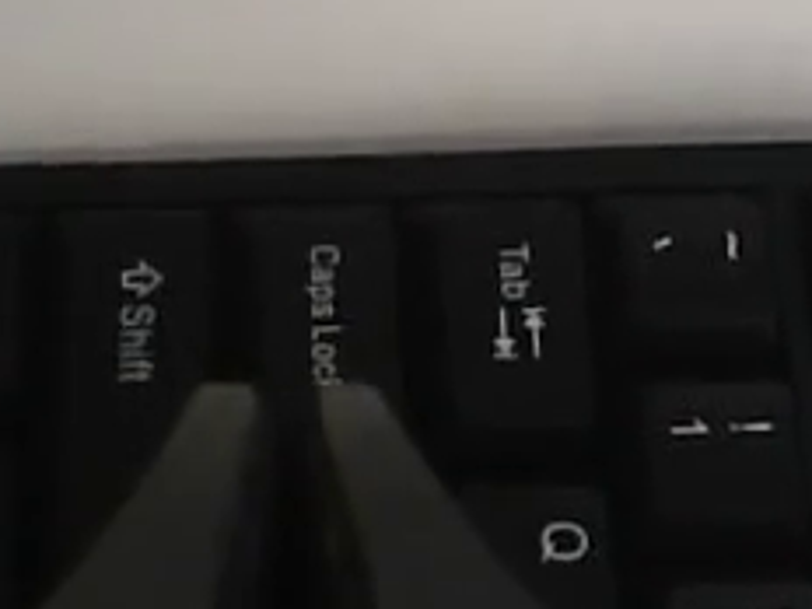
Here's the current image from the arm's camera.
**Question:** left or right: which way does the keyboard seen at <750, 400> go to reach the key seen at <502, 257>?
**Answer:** Left.

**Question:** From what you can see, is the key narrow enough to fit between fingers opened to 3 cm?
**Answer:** Yes.

